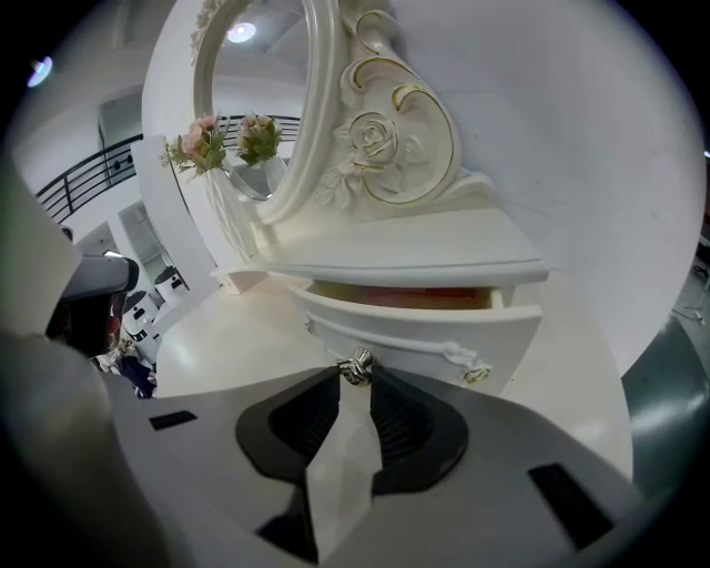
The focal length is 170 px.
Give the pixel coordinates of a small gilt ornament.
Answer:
[476, 375]

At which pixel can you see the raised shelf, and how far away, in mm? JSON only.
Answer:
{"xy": [422, 263], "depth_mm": 88}

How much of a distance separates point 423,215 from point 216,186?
1.261 ft

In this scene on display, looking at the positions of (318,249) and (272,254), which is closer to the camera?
(318,249)

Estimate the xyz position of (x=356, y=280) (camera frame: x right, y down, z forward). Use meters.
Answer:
(0.000, -0.004, 0.110)

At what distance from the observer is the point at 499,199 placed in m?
0.134

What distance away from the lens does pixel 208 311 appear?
413 millimetres

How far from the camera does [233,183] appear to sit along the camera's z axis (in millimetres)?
312

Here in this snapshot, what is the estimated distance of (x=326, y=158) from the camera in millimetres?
198

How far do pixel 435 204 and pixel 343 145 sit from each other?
0.450ft

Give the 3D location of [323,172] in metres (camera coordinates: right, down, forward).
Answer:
(-0.048, -0.166, 0.215)

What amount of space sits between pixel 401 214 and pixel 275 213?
0.248m

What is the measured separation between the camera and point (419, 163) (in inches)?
5.93

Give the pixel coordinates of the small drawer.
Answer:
(427, 325)

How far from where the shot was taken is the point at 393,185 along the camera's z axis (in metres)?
0.179

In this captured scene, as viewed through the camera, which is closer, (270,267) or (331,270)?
(331,270)

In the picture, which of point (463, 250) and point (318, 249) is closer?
point (463, 250)

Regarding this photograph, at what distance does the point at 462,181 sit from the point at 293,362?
0.905 ft

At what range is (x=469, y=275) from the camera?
0.074m

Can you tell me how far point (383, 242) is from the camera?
0.461 feet
